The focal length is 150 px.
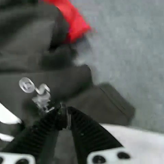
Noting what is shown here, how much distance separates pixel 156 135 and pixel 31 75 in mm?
182

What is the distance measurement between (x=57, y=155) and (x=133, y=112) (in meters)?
0.117

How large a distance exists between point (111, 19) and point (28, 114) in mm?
201

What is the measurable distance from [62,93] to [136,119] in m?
0.111

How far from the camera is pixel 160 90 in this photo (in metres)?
0.240

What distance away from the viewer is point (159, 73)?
248 mm

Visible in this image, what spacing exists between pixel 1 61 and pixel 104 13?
7.32 inches

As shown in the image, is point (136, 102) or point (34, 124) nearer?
point (34, 124)

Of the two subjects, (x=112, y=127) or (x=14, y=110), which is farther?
(x=112, y=127)

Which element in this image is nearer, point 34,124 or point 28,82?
point 34,124

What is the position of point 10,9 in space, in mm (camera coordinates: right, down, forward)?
(-82, -83, 172)

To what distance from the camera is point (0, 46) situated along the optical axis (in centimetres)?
17.2

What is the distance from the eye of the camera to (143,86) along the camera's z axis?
9.33 inches

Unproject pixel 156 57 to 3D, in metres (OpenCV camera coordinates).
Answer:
(0.118, -0.038, 0.255)

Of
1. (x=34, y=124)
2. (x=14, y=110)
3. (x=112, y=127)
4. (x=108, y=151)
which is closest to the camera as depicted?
(x=108, y=151)

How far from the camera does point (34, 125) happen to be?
0.100 metres

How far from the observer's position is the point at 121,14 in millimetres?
268

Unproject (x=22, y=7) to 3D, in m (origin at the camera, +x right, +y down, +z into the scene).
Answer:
(-0.069, -0.087, 0.176)

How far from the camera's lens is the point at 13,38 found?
0.577 ft

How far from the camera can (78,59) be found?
0.231 meters

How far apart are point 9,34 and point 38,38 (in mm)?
33

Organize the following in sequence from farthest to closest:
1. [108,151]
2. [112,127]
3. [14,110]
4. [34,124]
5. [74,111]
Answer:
[112,127] > [14,110] > [74,111] > [34,124] > [108,151]

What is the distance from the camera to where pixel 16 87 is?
15.6cm
